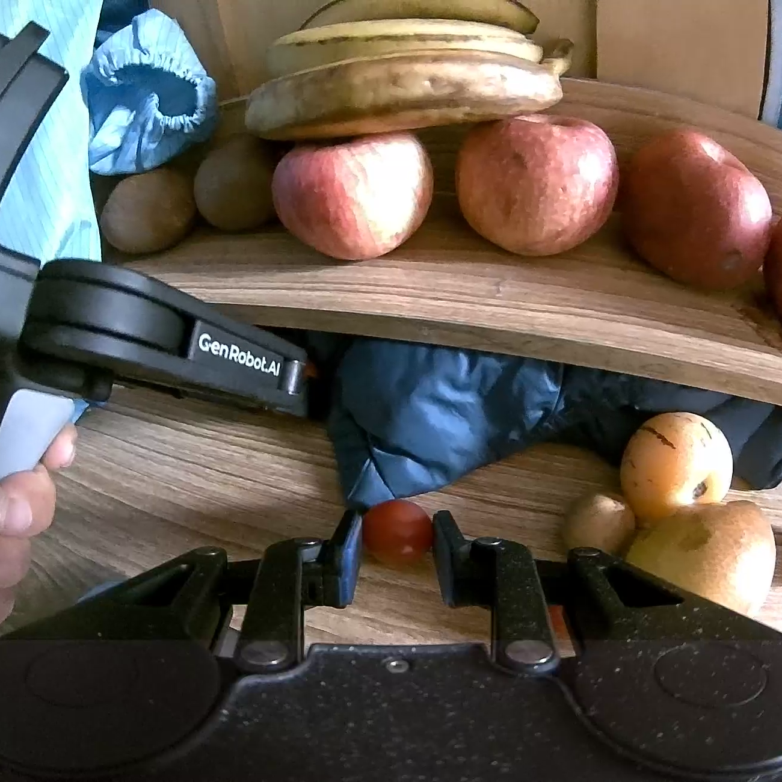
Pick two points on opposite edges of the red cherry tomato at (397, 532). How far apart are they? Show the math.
Real size ~ 2.1 cm
Edges: (397, 500), (397, 565)
Apparent size = 565 - 500 = 65 px
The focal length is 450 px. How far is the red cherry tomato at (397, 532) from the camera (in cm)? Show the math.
Distance from the camera = focal length * real size / apparent size = 450 * 2.1 / 65 = 14.5 cm
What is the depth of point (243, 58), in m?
0.190
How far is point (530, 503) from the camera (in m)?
0.174
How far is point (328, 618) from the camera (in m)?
0.153
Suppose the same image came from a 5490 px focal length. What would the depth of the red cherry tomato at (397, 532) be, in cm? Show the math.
Distance from the camera = focal length * real size / apparent size = 5490 * 2.1 / 65 = 177.4 cm
